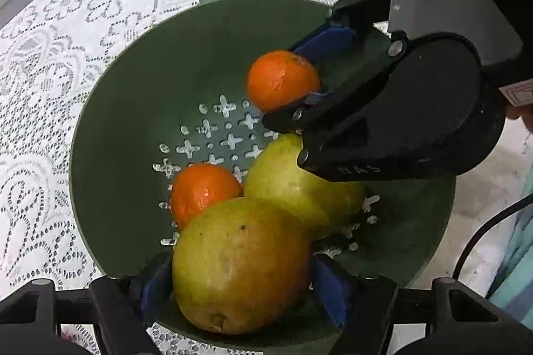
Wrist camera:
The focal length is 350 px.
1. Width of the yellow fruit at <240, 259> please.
~55 mm
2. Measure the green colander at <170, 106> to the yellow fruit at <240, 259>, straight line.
~145 mm
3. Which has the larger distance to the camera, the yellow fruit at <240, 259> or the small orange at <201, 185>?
The small orange
